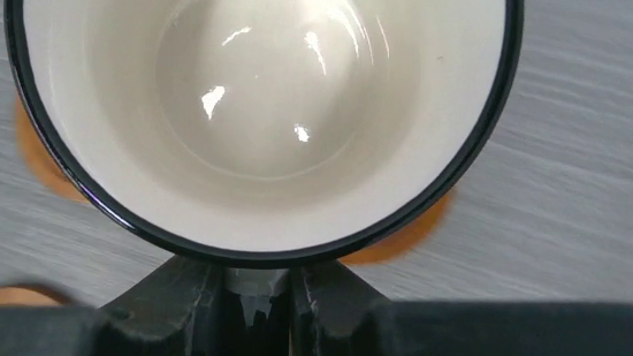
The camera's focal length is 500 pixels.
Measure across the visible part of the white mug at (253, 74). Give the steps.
Physical span: about 8.7 cm
Opposite edges: (14, 74), (513, 74)
Span in the image = 513 - 14 = 499 px
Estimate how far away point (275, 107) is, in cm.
12.2
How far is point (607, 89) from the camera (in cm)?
27.2
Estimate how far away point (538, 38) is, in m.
0.279
